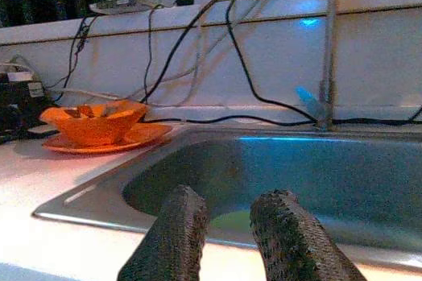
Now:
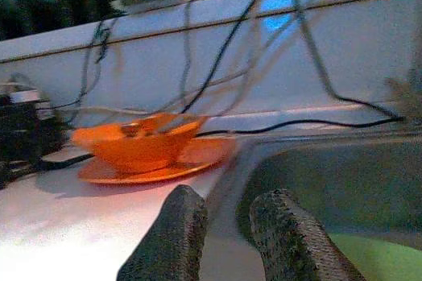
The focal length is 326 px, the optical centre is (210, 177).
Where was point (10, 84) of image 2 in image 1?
[9, 64]
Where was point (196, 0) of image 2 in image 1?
[159, 8]
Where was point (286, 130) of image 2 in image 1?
[228, 123]
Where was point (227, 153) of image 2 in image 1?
[165, 137]
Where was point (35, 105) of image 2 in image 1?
[28, 85]
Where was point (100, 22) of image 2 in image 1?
[83, 19]
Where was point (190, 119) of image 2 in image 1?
[137, 107]
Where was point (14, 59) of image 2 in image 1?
[14, 43]
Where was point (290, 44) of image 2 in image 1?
[229, 51]
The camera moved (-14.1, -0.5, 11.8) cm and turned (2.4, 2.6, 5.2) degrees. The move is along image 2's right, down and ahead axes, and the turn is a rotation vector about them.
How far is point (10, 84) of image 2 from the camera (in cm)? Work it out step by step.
In image 1: (9, 64)
Lens distortion: small
With the camera's turn undone = (9, 64) rotated by (-2.4, -2.6, -5.2) degrees = (-18, 95)
Parallax in x = -18 - 10 = -28 px
Pixels from centre = -18 - 210 = -228 px
Depth = (focal length · move right - pixels from centre · move ahead) / parallax = (326 · (-14.1) - (-228) · 11.8) / (-28) = (-4596.6 - (-2690.4)) / (-28) = -1906.2 / (-28) = 68.1 cm
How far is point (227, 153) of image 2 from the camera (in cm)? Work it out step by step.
In image 1: (165, 137)
Lens distortion: small
With the camera's turn undone = (165, 137) rotated by (-2.4, -2.6, -5.2) degrees = (147, 155)
Parallax in x = 147 - 227 = -80 px
Pixels from centre = 147 - 210 = -63 px
Depth = (focal length · move right - pixels from centre · move ahead) / parallax = (326 · (-14.1) - (-63) · 11.8) / (-80) = (-4596.6 - (-743.4)) / (-80) = -3853.2 / (-80) = 48.2 cm
